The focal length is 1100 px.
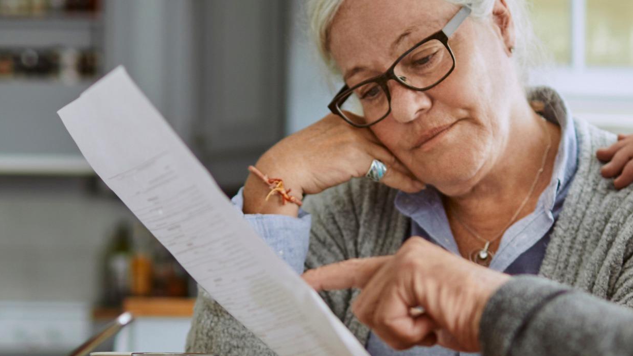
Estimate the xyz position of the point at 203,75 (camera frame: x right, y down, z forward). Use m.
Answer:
(-0.48, -0.44, 4.71)

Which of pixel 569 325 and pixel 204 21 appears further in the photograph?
pixel 204 21

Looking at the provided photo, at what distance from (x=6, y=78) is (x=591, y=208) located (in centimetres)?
387

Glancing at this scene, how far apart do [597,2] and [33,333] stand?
8.98 ft

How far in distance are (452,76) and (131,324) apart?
2.28 m

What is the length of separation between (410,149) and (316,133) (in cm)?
16

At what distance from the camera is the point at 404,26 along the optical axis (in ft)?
4.70

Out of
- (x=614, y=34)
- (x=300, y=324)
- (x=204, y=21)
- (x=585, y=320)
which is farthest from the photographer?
(x=204, y=21)

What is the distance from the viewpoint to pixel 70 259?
5.08 m

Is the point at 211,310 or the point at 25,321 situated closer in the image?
the point at 211,310

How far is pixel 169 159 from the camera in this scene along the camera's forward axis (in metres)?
0.72

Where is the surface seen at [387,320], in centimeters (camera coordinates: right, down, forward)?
(5, 10, 80)

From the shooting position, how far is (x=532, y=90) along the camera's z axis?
1.58m

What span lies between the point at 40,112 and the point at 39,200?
51 centimetres

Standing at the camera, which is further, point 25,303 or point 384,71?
point 25,303

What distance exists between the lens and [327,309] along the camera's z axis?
0.75 metres

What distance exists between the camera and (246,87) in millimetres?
4491

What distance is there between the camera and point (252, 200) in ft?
4.97

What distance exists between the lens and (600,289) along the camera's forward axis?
1.26 m

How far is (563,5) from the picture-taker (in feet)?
10.2

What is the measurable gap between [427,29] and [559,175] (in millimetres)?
256

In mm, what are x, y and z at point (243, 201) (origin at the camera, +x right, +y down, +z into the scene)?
(-101, 33, 1529)

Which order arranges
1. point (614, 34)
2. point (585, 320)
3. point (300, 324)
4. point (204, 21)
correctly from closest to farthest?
point (585, 320)
point (300, 324)
point (614, 34)
point (204, 21)
